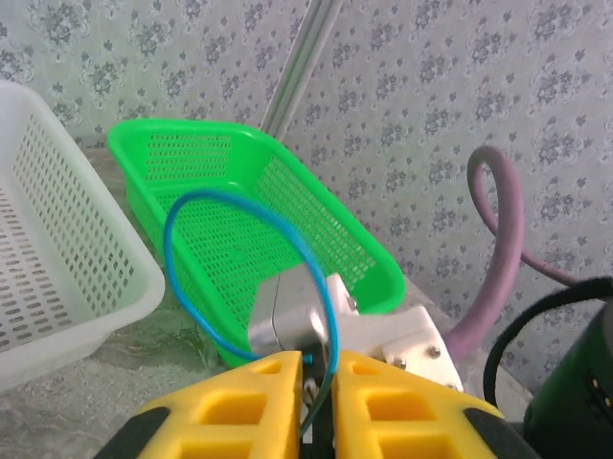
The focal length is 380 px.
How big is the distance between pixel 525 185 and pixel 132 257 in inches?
22.06

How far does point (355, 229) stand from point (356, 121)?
306 mm

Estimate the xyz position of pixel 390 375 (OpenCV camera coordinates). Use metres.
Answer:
(0.016, 0.030, 0.076)

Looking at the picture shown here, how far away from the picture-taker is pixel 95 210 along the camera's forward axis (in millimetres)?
348

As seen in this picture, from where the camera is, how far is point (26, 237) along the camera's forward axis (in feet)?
1.294

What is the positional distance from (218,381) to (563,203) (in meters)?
0.626

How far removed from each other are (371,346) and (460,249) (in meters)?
0.602

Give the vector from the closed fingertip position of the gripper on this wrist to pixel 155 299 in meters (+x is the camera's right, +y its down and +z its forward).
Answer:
(-0.123, 0.020, 0.200)

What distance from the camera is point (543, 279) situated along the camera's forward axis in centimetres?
59.2

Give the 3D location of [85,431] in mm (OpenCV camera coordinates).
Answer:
(-181, 162, 298)

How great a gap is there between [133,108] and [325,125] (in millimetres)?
366

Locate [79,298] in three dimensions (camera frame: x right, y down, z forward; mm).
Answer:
(-225, 67, 362)

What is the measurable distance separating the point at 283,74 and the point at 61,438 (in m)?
0.700

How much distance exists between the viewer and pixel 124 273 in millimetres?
324

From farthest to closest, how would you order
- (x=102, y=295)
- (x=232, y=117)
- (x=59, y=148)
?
(x=232, y=117) → (x=59, y=148) → (x=102, y=295)

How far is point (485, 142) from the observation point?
60.4 cm

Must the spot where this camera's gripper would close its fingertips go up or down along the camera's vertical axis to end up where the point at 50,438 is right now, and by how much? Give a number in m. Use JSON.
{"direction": "down", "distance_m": 0.125}

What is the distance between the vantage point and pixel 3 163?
0.435 m

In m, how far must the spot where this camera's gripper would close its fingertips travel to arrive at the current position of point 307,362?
0.010

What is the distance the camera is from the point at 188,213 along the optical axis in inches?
20.94

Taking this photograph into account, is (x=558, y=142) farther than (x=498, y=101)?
No

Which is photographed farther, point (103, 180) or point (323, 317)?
point (103, 180)

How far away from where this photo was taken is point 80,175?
36.0 centimetres

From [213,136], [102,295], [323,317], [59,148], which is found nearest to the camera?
[323,317]

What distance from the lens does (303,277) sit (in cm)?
12.8

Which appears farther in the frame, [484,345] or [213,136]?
[484,345]

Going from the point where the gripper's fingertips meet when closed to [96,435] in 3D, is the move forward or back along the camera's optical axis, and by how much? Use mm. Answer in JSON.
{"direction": "forward", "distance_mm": 206}
